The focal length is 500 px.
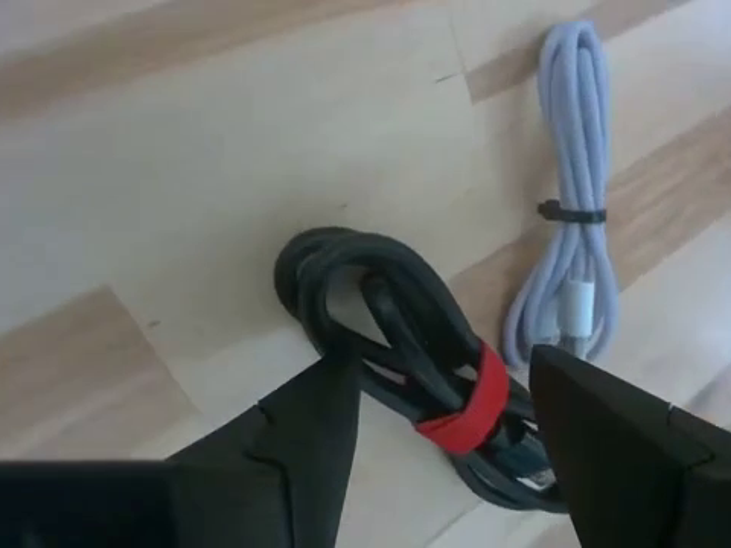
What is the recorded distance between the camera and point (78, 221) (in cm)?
10.4

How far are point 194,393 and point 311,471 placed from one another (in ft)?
0.209

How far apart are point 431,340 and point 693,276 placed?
15.1cm

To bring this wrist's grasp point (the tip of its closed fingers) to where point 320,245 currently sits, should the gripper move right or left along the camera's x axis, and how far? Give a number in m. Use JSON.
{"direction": "left", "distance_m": 0.029}

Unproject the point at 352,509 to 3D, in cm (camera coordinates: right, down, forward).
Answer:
(-0.4, 7.4, 15.5)

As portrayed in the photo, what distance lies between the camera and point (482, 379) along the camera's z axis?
0.125 m

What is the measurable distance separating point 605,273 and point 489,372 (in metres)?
0.053

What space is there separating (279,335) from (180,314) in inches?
0.97

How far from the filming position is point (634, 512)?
0.065m

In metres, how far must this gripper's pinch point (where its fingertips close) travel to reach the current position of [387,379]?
0.023

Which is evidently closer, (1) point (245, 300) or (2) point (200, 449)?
(2) point (200, 449)

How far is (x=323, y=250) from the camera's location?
0.388 feet

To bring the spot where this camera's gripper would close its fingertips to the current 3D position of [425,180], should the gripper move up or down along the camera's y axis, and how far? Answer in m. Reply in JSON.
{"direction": "up", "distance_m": 0.045}

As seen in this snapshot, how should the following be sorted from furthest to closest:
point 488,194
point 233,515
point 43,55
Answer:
point 488,194
point 43,55
point 233,515

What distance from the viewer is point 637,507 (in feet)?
0.213

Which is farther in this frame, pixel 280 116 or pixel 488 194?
pixel 488 194

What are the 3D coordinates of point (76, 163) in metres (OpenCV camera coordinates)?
(-0.057, -0.022, 0.101)

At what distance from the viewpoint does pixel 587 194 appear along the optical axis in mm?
142

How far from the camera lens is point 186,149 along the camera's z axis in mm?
109

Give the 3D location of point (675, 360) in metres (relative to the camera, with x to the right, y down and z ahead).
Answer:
(0.143, 0.040, 0.218)

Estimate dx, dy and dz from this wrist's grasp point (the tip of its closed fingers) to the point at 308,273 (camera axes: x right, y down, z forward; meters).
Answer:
(-0.032, -0.020, 0.009)

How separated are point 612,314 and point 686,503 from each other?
0.353 ft

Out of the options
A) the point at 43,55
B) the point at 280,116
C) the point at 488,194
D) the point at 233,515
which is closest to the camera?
the point at 233,515

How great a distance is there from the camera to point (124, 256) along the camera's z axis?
10.9 cm

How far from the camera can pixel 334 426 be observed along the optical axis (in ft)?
0.265

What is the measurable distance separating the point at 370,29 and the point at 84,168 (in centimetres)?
7.0

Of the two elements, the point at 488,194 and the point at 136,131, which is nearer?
the point at 136,131
